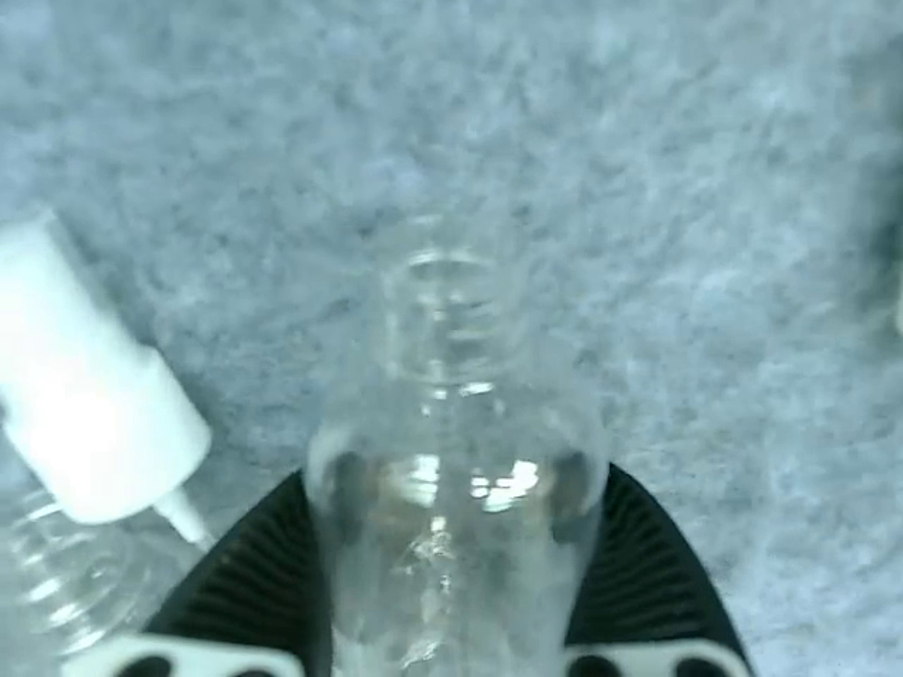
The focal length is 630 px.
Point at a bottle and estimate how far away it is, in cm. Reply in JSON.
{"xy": [456, 468], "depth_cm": 9.7}
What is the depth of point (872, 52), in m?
0.073
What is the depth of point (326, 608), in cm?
9.4
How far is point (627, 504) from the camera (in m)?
0.104
